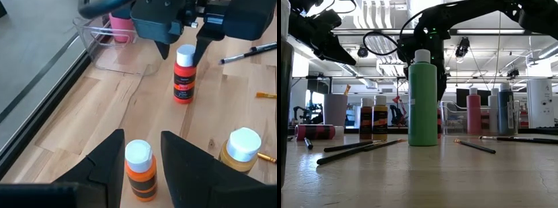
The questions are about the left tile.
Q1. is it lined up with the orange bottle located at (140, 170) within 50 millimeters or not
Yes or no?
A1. No

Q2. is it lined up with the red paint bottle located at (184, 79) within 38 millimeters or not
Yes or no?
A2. No

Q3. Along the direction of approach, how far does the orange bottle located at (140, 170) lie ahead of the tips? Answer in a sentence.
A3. The approach-axis offset between the TCP and the orange bottle located at (140, 170) is 8.4 centimeters.

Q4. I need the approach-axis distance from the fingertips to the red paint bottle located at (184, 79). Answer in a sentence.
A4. For the fingertips to be even with the red paint bottle located at (184, 79), the arm must advance 22.1 centimeters.

